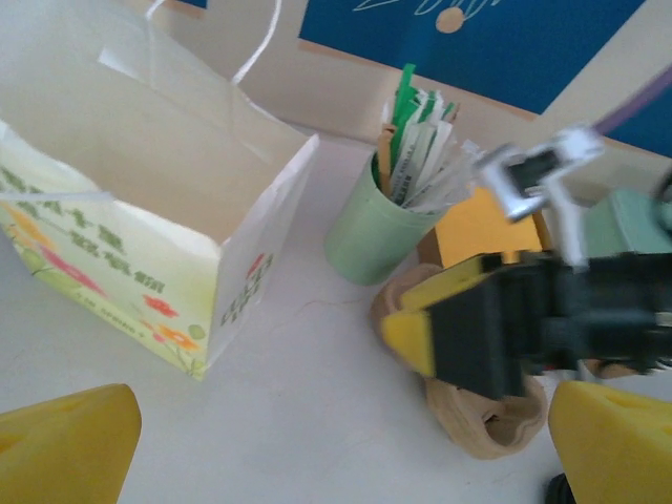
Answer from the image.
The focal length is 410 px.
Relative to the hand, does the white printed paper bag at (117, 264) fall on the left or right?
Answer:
left
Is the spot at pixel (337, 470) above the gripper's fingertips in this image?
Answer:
no
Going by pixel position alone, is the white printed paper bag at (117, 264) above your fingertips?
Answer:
yes
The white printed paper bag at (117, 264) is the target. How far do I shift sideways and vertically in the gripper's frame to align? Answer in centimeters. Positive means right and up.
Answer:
[-15.2, -5.6]
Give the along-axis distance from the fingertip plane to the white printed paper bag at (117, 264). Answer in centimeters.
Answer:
17.7
